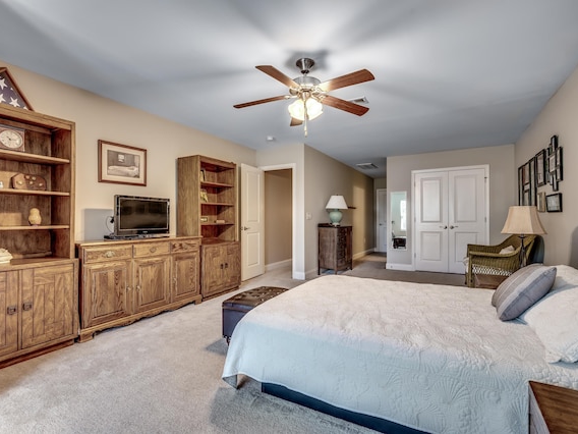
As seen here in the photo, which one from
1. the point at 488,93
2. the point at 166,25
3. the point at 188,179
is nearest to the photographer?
the point at 166,25

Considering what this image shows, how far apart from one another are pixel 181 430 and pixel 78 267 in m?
1.89

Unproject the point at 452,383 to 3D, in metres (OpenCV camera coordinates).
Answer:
(0.69, 0.70, 1.24)

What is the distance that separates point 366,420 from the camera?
1.55 meters

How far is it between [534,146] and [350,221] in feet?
13.6

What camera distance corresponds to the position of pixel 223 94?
3.17 metres

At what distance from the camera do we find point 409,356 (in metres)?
1.34

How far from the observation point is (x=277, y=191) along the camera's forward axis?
21.9 feet

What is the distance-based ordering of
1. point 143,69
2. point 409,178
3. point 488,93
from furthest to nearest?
point 409,178, point 488,93, point 143,69

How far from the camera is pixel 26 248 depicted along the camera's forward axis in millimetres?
2744

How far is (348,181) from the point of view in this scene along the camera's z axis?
754cm

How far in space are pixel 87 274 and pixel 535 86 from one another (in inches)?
186

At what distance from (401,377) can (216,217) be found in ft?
13.1

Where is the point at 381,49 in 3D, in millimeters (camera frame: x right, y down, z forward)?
(728, -1323, 2340)

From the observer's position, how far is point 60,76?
2825 millimetres

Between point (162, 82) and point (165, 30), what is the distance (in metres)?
0.89

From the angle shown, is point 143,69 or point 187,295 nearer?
point 143,69

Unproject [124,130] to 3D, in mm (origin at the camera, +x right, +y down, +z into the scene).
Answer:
(-1964, -1027, 3537)

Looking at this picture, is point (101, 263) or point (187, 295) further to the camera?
point (187, 295)

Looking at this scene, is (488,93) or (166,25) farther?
(488,93)

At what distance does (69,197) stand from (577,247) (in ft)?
14.9

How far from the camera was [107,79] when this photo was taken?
286 cm

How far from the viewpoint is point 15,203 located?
2676mm
